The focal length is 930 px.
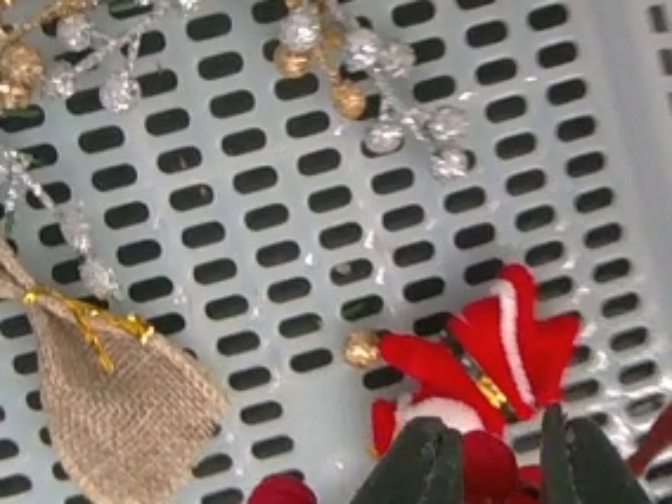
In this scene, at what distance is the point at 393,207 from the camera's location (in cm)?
23.0

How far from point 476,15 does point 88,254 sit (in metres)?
0.11

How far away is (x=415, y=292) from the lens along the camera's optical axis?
238 mm

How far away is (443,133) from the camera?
0.21 meters

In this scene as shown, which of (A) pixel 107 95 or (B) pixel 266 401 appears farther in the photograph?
(B) pixel 266 401

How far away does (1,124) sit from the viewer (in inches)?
9.07

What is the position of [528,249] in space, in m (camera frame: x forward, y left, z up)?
(0.233, -0.049, 0.000)

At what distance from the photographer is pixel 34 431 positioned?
0.812ft

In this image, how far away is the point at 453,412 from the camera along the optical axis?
22.1cm

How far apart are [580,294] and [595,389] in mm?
27

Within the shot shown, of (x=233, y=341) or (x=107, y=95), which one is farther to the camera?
(x=233, y=341)

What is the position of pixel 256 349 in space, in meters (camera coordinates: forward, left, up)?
(0.240, 0.018, -0.023)

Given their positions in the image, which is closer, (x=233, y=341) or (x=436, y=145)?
(x=436, y=145)

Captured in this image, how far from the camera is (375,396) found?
0.24 m

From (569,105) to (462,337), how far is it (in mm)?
62

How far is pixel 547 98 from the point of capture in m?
0.22

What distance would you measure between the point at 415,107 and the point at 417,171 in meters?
0.02

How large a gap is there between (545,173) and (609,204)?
1.8 centimetres

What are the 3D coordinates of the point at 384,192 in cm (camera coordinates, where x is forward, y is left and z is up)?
(23.0, -1.2, 1.5)

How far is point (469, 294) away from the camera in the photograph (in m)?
0.23
